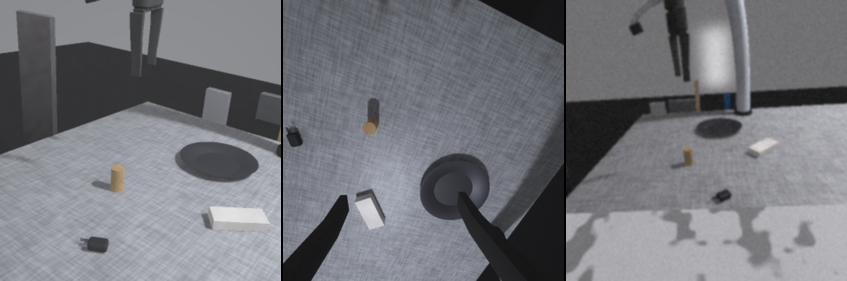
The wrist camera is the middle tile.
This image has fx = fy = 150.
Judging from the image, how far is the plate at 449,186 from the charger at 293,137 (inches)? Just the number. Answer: 16.2
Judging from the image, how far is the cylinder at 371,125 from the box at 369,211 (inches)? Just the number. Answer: 9.9
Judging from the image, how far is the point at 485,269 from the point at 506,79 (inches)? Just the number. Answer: 90.5
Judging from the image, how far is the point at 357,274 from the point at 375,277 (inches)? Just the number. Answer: 2.6
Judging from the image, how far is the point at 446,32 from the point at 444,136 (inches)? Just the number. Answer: 8.9
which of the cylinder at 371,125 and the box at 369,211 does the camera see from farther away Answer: box
